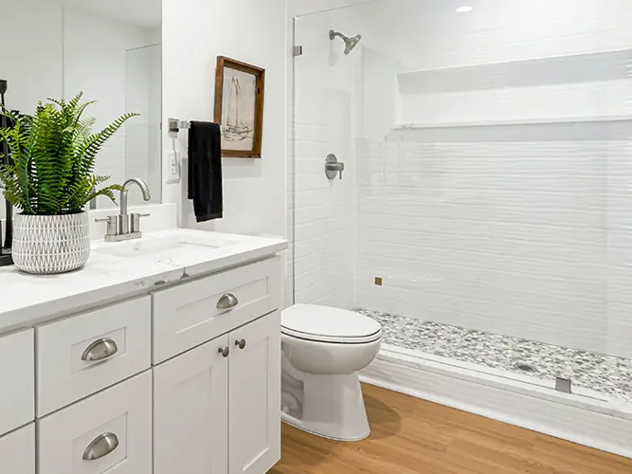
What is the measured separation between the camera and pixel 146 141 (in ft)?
6.64

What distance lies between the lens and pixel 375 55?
3323mm

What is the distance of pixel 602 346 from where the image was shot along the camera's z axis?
300cm

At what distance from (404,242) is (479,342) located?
718 mm

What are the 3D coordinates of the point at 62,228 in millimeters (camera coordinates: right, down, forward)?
(-607, -19, 1241)

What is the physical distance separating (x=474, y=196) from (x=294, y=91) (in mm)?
1190

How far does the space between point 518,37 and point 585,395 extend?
6.11ft

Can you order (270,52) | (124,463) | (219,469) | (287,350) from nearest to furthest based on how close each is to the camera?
(124,463) < (219,469) < (287,350) < (270,52)

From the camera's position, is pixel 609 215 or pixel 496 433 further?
pixel 609 215

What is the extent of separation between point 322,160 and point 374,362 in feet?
3.87

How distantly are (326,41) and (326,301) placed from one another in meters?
1.51

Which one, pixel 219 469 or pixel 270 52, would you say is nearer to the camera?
pixel 219 469

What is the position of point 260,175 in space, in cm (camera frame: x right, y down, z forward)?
(-28, -30, 271)

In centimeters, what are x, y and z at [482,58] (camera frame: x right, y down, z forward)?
(91, -99, 319)

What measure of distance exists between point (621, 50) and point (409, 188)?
1.21 m

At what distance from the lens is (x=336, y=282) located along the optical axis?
3396 millimetres

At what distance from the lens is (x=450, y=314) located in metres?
3.32

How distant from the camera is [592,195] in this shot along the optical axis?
2987mm

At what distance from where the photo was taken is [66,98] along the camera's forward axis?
5.52 ft

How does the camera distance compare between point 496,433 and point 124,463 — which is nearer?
point 124,463

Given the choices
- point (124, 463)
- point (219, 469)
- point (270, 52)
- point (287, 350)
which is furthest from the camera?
point (270, 52)

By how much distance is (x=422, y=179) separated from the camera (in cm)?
333

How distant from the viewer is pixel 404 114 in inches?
132
